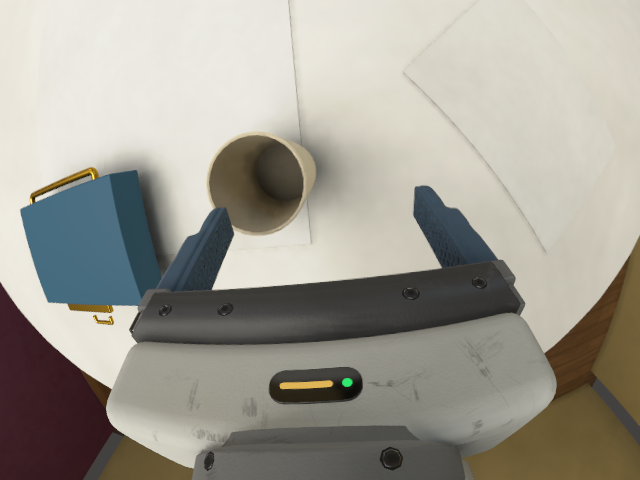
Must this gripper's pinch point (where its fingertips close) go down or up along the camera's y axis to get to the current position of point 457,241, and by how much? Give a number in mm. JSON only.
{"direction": "down", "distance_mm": 18}

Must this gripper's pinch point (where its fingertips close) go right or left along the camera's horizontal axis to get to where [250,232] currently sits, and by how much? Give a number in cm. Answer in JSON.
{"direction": "left", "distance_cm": 4.9}

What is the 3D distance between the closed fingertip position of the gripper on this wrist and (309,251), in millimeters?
188

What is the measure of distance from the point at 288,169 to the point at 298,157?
0.462 feet

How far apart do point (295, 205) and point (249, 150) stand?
67 mm

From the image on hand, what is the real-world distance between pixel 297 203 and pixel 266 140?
0.217 ft

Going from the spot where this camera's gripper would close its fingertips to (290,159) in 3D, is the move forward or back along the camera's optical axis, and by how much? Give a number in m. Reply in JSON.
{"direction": "forward", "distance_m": 0.147}

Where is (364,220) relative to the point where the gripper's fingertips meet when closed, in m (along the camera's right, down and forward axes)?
(0.053, -0.006, 0.171)

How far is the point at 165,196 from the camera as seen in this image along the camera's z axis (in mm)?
328

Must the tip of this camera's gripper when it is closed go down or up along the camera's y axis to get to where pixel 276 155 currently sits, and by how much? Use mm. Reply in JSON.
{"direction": "up", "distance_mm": 79}

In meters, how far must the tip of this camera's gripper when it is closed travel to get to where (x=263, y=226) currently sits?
0.06

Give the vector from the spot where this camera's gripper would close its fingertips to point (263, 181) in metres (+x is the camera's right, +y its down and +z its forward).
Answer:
(-0.066, -0.051, 0.155)

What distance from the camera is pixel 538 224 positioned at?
12.76 inches

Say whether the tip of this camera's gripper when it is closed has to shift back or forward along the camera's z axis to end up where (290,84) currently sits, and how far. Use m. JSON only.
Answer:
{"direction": "forward", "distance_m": 0.123}

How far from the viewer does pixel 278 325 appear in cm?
6.7

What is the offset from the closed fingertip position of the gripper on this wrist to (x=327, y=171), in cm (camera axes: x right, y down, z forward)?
(0.8, -6.2, 15.5)

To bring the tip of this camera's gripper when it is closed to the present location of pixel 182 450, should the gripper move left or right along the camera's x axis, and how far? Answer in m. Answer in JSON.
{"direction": "left", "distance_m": 0.032}

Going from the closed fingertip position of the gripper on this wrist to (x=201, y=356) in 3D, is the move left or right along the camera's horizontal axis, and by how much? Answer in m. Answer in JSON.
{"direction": "left", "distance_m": 0.029}

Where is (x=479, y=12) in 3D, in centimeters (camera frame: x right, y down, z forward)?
(21.1, -30.1, 24.2)

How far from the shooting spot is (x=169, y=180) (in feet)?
1.05
